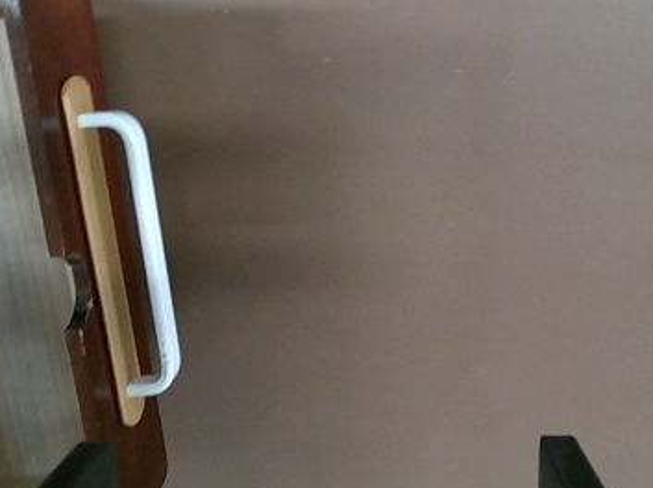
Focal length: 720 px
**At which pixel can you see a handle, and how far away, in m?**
column 148, row 252, 0.444 m

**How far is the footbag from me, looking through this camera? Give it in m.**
The camera can't see the footbag from here.

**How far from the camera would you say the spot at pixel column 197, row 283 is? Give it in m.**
Roughly 0.582 m.

